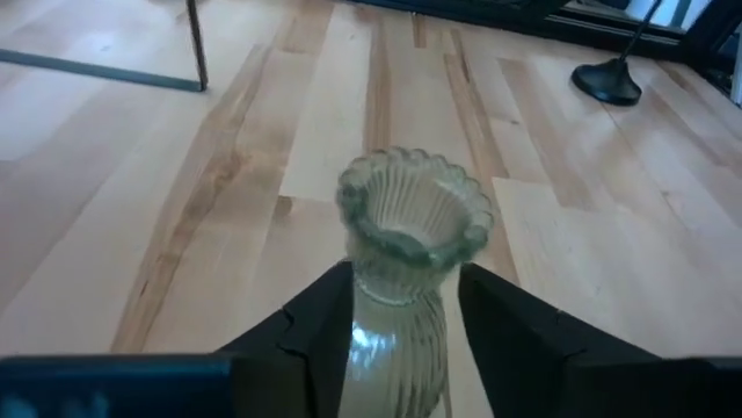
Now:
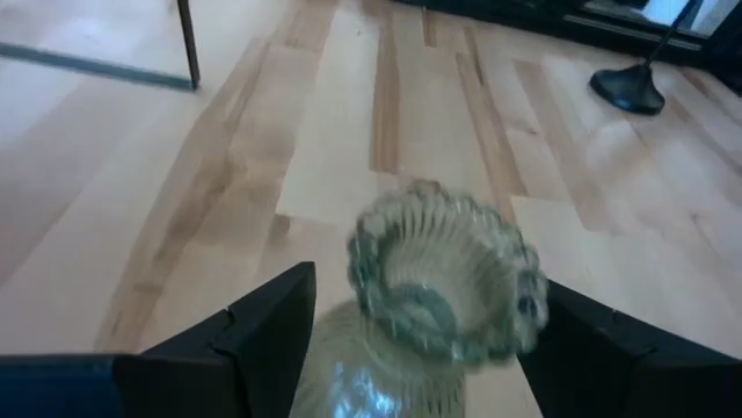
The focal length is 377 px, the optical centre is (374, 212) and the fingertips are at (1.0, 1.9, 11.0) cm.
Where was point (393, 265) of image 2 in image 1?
[375, 208]
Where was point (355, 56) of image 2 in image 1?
[349, 58]
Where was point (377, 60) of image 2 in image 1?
[369, 62]
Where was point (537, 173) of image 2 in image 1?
[518, 158]
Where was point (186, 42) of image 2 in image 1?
[196, 49]
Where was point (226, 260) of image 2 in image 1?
[237, 235]
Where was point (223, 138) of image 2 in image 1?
[230, 133]
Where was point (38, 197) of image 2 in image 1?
[66, 188]
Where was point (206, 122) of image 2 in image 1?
[215, 119]
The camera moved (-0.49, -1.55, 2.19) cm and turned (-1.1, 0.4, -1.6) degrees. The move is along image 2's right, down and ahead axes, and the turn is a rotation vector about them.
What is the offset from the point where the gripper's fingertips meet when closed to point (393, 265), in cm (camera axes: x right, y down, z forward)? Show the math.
In image 1: (375, 208)
Lens distortion: small
Without the rotation = (375, 208) rotated by (1.1, -0.4, 1.6) degrees = (373, 201)
Shift in y = 201 - 265 = -64 px
Pixels from centre = 201 - 212 = -11 px
Depth = (focal length × move down - pixels from centre × move ahead) / shift = (377 × (-1.55) - (-11) × 2.19) / (-64) = (-584.35 - (-24.09)) / (-64) = -560.26 / (-64) = 8.8 cm
Right of the camera = (x - centre x) × depth / focal length = (393 - 374) × 8.8 / 377 = 0.4 cm
Down from the camera = (y - centre y) × depth / focal length = (265 - 212) × 8.8 / 377 = 1.2 cm
Offset = (right, down, depth) - fingertips = (0.4, 1.2, 8.8) - (1.0, 1.9, 11.0) = (-0.6, -0.7, -2.2) cm
If I closed now, would that point be between the fingertips? maybe
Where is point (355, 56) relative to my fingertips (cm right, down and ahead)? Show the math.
In image 1: (349, 58)
Lens distortion: small
Without the rotation = (349, 58) rotated by (1.1, -0.4, 1.6) degrees = (351, 49)
Shift in y = 49 - 56 = -7 px, too small to triangulate
Depth ≈ 31.1 cm
Right of the camera = (x - centre x) × depth / focal length = (355 - 374) × 31.1 / 377 = -1.6 cm
Down from the camera = (y - centre y) × depth / focal length = (56 - 212) × 31.1 / 377 = -12.9 cm
Offset = (right, down, depth) - fingertips = (-1.6, -12.9, 31.1) - (1.0, 1.9, 11.0) = (-2.6, -14.8, 20.1) cm
If I closed now, would that point be between the fingertips? no
